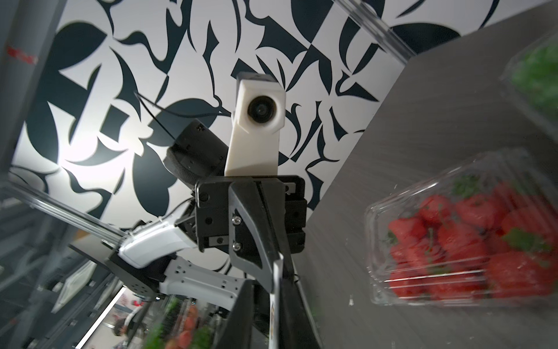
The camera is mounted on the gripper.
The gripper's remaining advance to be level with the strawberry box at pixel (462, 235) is 11.6 cm.
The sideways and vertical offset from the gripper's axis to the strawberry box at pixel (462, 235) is 22.8 cm to the right and 7.3 cm down.
